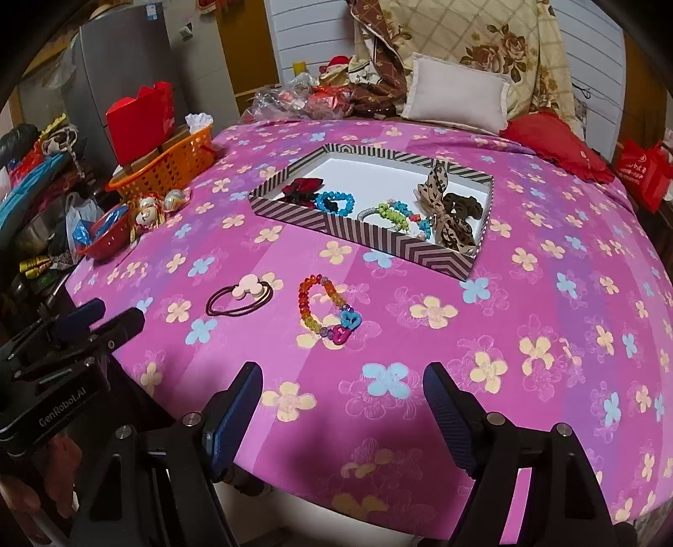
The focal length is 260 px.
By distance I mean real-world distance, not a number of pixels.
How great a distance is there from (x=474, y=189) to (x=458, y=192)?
0.123ft

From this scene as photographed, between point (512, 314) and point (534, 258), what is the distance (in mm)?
113

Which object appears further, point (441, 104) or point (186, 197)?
point (441, 104)

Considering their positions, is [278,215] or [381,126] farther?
[381,126]

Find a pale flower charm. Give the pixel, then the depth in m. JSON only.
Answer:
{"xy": [250, 284], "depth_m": 0.284}

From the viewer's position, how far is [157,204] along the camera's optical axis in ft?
1.438

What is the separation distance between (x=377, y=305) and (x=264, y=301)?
0.389 feet

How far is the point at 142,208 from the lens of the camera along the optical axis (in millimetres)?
418

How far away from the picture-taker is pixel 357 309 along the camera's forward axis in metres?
0.254

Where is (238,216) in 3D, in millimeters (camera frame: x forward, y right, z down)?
(391, -165, -136)

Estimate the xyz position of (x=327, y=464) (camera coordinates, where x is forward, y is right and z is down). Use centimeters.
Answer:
(16.9, -0.9, 12.6)

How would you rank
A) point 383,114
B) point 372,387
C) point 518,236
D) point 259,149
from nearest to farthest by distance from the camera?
point 372,387 < point 518,236 < point 259,149 < point 383,114

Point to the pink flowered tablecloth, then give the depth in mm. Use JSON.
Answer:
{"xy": [463, 337], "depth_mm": 221}

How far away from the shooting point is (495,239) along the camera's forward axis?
296 mm

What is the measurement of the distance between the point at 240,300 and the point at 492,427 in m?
0.269

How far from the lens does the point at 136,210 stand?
1.330ft

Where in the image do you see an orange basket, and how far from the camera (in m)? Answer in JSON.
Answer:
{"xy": [168, 164], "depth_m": 0.464}

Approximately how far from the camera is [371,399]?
19.8 cm

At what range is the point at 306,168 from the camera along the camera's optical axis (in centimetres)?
43.9

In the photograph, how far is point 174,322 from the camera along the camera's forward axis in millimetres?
269

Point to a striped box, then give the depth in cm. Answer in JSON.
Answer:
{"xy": [404, 244], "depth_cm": 26.7}

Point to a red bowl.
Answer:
(107,236)
